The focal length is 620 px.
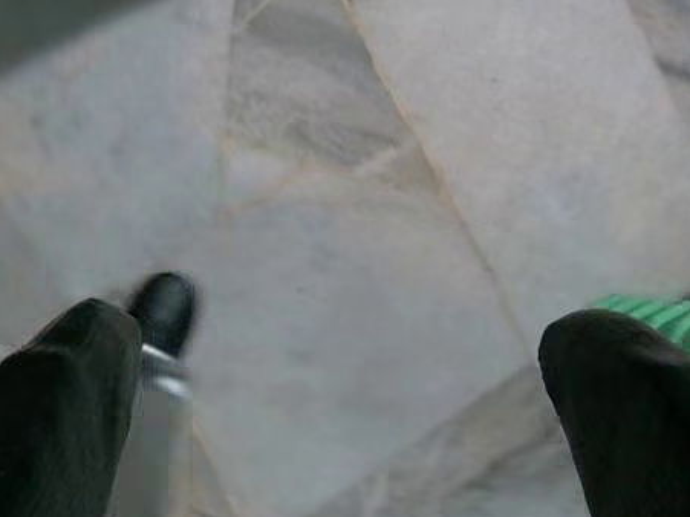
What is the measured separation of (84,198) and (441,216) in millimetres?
376

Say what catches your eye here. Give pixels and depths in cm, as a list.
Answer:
- floor [413, 231]: 68.6 cm

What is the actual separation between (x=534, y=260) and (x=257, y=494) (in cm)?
40.3

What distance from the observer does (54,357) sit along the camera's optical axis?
0.073 m

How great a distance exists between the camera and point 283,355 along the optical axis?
654mm

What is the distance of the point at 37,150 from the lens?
590mm

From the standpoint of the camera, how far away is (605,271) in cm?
74.5

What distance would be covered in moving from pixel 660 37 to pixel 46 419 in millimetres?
840

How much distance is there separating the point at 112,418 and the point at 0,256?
1.922 ft

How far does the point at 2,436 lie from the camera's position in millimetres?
60

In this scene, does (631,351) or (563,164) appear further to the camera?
(563,164)

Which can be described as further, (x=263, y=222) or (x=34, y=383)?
(x=263, y=222)

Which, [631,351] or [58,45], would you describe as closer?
[631,351]

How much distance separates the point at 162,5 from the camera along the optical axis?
0.618 m

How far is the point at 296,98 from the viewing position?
652 millimetres

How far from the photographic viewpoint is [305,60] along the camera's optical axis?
65.4 cm

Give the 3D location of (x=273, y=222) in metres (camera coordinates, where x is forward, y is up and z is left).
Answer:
(0.648, 0.037, 0.076)

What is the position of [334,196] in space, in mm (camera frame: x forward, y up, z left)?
(664, 65, 13)
